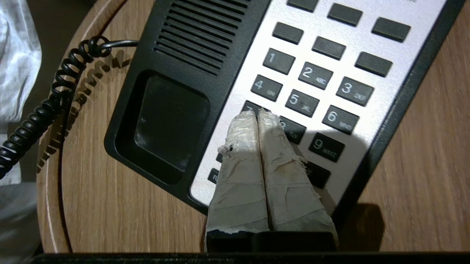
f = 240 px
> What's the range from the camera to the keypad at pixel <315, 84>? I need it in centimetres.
11.9 cm
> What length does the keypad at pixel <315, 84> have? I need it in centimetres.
1.5 cm
